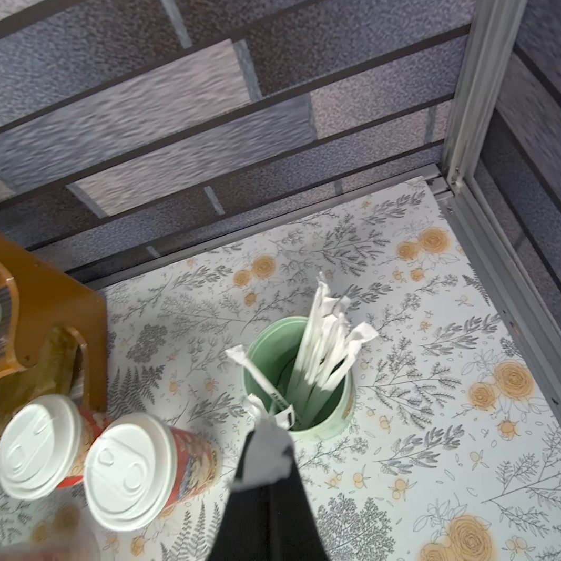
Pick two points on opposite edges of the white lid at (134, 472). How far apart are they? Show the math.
Actual size ≈ 8.5 cm
Edge pixels: (85, 472), (175, 472)
Size in pixels = 175 − 85 = 90 px
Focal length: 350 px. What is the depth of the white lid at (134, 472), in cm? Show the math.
Depth = focal length × actual size / size in pixels = 350 × 8.5 / 90 = 33.1 cm
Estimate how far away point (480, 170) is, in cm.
55.9
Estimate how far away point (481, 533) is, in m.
0.374
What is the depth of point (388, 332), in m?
0.489
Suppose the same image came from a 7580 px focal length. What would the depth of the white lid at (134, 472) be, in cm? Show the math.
Depth = focal length × actual size / size in pixels = 7580 × 8.5 / 90 = 715.9 cm
